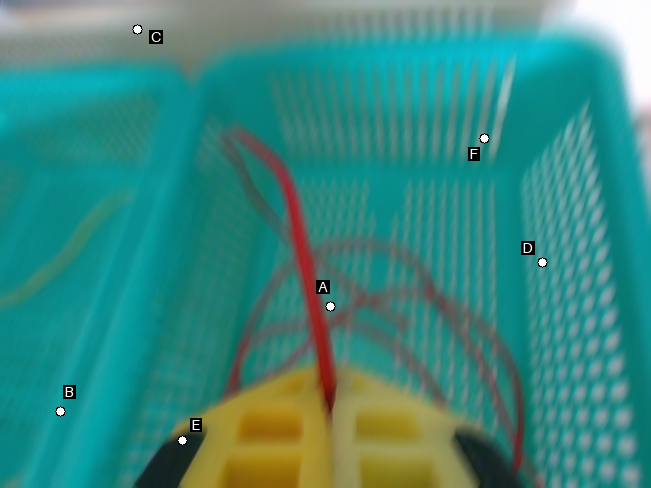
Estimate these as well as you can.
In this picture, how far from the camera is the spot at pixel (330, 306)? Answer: 12 inches
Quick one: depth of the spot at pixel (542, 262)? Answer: 10 inches
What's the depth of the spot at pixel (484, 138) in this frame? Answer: 12 inches
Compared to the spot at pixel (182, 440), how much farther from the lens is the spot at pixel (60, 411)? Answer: 5 inches
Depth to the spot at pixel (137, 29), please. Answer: 13 inches
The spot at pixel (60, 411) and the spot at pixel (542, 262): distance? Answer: 11 inches
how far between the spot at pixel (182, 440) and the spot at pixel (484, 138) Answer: 12 inches
